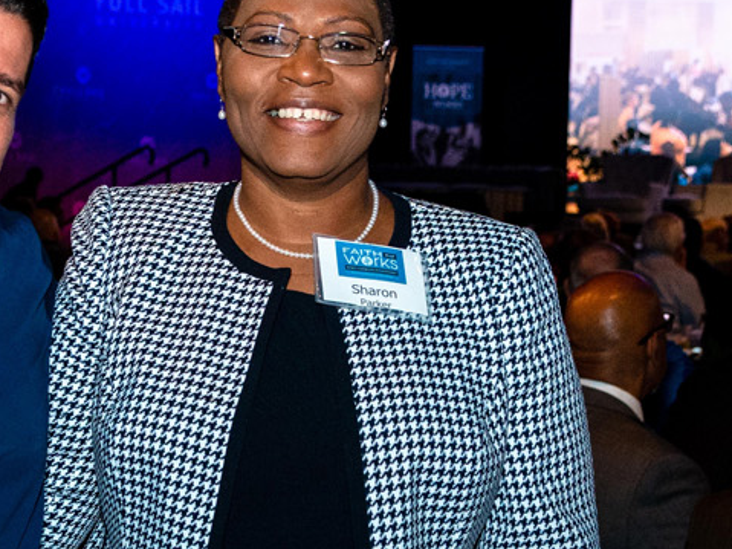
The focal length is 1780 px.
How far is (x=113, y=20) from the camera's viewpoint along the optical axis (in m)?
13.6

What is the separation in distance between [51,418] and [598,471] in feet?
5.59

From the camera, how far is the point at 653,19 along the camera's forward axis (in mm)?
15681

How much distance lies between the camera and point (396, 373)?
1883 mm

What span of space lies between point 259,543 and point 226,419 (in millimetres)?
134

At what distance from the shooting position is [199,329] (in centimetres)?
190

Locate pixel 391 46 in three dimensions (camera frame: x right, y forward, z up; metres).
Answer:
(0.03, 2.00, 0.25)

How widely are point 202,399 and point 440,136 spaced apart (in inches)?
582

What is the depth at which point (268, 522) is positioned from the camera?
72.8 inches

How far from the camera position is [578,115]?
16203 millimetres

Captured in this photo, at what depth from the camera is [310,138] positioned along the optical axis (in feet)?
6.30

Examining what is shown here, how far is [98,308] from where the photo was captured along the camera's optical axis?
196 centimetres

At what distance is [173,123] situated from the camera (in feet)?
45.4

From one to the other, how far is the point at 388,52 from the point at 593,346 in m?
2.11

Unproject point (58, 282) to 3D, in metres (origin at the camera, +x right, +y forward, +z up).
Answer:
(-0.36, 2.05, -0.01)

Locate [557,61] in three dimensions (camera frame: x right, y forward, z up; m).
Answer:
(1.73, 16.55, 1.94)

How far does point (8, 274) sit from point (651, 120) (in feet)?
46.5
